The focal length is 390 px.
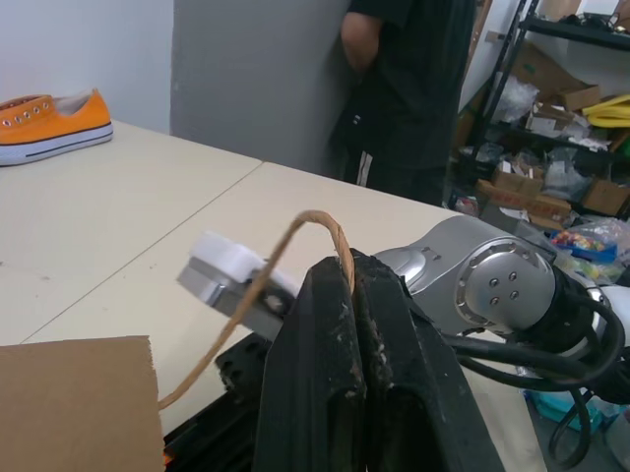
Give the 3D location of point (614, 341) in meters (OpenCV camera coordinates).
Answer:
(0.165, 0.057, 0.212)

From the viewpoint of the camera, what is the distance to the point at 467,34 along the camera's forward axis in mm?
902

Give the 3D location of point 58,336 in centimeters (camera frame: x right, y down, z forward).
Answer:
(-19.1, 7.5, 29.3)

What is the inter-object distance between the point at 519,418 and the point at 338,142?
83.3 cm

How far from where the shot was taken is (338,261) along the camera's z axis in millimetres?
83

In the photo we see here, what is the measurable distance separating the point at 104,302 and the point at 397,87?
806mm

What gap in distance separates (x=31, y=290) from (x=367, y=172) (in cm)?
83.5

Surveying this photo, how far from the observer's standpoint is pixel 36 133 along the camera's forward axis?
0.553m

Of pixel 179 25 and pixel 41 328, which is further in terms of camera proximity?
pixel 179 25

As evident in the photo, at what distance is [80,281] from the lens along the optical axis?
13.88 inches

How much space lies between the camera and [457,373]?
0.062 metres

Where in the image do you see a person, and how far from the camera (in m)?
[413, 88], 0.915 m

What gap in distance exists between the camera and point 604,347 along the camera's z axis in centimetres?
21.6

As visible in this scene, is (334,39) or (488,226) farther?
(334,39)

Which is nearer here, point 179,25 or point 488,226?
point 488,226

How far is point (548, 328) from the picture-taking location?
23.2 cm

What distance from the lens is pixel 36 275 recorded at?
0.349 metres

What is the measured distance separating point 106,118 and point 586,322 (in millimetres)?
719
